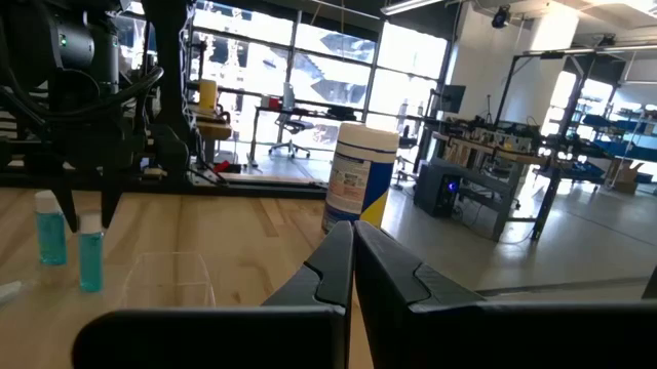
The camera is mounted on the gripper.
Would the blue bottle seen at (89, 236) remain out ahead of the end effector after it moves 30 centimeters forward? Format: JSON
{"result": false}

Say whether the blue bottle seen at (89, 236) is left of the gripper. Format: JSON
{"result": true}

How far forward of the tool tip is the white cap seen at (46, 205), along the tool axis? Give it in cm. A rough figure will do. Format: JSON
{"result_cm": 24}

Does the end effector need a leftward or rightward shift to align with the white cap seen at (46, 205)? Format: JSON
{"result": "left"}

